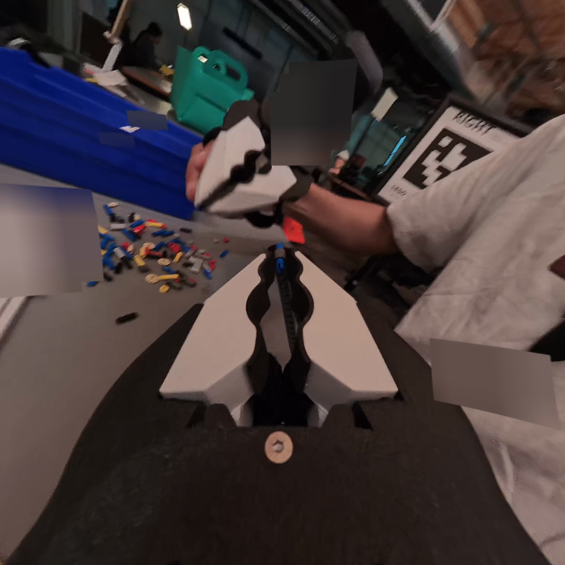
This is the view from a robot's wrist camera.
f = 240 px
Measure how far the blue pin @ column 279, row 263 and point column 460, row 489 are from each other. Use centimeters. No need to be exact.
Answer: 11 centimeters
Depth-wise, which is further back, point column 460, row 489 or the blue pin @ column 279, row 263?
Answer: the blue pin @ column 279, row 263
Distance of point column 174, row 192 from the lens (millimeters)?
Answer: 368 millimeters
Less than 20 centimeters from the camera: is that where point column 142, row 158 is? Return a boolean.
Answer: false
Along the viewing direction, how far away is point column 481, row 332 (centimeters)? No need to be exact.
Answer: 26 centimeters
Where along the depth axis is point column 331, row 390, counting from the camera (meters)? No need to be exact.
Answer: 0.07 meters
